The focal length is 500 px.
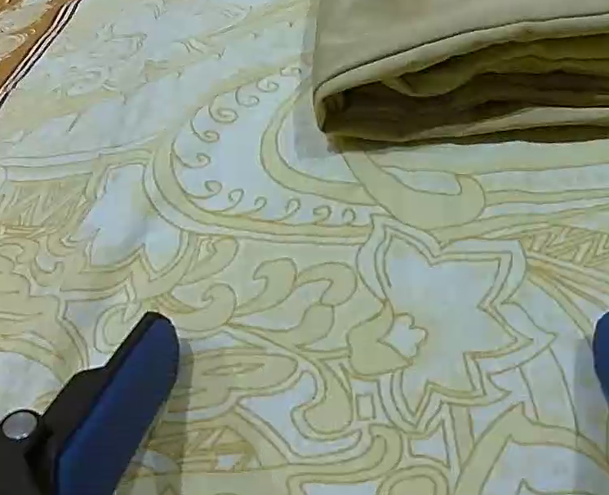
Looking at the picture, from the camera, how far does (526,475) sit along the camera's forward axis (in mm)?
88

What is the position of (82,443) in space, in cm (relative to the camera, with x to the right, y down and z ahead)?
(-3.8, 3.3, 7.4)

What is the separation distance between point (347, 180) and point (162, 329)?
0.068 m

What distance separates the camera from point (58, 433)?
74mm

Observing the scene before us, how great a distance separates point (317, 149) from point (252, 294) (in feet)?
0.179

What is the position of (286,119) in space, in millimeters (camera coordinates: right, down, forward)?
(-7, -43, 165)

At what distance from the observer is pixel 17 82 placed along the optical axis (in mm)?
220

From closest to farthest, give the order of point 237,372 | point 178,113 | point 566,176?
point 237,372 → point 566,176 → point 178,113

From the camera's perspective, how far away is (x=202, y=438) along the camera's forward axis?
0.103 meters

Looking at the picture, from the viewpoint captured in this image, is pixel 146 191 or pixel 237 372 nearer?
pixel 237 372

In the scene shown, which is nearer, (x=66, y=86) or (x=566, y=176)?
(x=566, y=176)

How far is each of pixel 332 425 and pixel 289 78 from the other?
12.8cm

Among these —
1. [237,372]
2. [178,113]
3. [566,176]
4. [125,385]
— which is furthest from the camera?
[178,113]

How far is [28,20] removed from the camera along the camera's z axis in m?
0.280

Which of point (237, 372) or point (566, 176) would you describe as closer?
point (237, 372)

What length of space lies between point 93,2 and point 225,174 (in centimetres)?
21.4

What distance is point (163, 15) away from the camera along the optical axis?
24.3 centimetres

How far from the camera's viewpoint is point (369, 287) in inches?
4.80

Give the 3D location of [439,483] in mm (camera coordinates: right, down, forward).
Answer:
(25, 48, 91)

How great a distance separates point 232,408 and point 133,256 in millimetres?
55

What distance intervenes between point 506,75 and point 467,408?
0.363 ft

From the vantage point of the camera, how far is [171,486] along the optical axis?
97 mm

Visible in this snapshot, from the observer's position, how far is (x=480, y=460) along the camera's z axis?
0.092 meters
